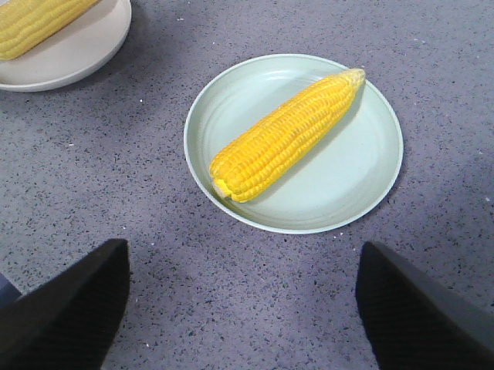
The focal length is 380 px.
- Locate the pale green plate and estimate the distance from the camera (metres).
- (x=356, y=185), 0.32 m
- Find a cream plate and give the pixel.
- (x=76, y=58)
